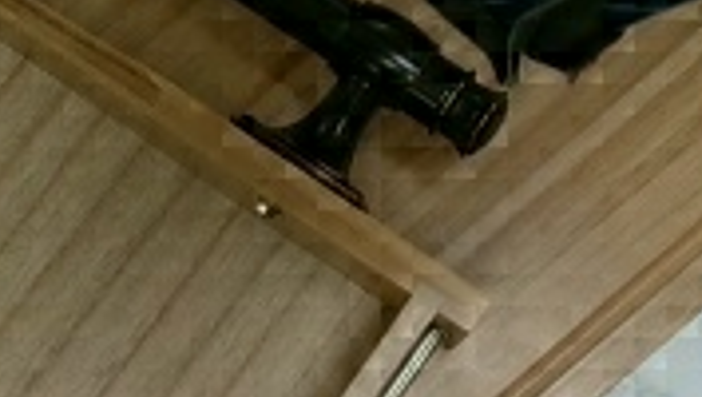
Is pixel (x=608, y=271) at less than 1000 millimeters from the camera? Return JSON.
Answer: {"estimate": true}
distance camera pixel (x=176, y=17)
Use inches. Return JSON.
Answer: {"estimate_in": 18.4}
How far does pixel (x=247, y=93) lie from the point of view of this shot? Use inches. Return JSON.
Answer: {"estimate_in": 18.2}
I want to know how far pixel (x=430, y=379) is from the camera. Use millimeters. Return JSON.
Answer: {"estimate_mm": 446}
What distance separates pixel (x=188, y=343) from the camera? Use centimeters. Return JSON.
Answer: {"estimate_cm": 43.9}
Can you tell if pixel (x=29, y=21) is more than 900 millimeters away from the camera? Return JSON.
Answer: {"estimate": false}
